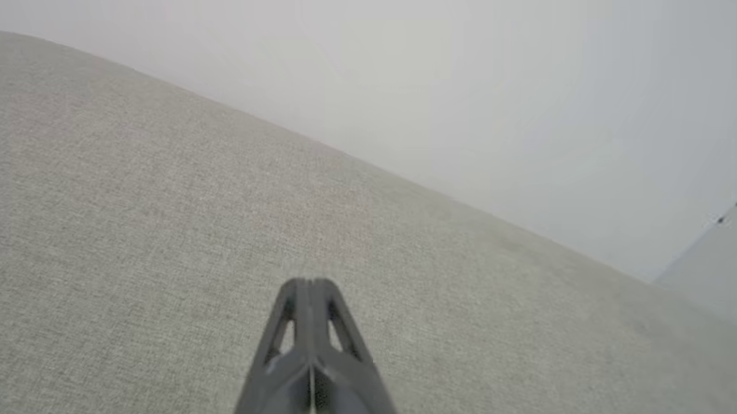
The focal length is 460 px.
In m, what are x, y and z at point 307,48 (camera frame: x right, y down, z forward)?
(-0.082, -0.210, 0.613)

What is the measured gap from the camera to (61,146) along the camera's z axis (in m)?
0.28

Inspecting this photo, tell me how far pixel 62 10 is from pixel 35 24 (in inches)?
1.73

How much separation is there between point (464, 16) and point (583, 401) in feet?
1.56

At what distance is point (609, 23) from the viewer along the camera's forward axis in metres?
0.63

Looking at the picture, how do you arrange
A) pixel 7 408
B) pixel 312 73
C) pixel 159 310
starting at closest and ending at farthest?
1. pixel 7 408
2. pixel 159 310
3. pixel 312 73

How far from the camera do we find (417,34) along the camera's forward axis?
24.37 inches

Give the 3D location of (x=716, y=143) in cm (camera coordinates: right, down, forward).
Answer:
(51.2, -9.4, 74.3)

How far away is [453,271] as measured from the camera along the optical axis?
364 millimetres

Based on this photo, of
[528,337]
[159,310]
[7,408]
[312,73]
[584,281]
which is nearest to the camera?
[7,408]

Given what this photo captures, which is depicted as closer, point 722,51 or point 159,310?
point 159,310

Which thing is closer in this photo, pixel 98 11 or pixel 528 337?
pixel 528 337

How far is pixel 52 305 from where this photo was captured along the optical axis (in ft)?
0.64

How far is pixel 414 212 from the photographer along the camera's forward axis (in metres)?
0.43

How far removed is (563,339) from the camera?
35.7cm

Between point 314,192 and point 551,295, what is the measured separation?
0.717 feet

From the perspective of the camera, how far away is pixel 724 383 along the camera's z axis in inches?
17.18

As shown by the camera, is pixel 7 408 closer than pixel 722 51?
Yes

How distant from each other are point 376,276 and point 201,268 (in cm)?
11.7

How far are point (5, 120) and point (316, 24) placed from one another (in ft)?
1.32

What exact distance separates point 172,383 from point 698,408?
0.39 metres

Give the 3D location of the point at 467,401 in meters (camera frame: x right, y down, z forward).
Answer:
(0.054, 0.108, 0.263)

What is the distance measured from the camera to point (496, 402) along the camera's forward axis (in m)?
0.27
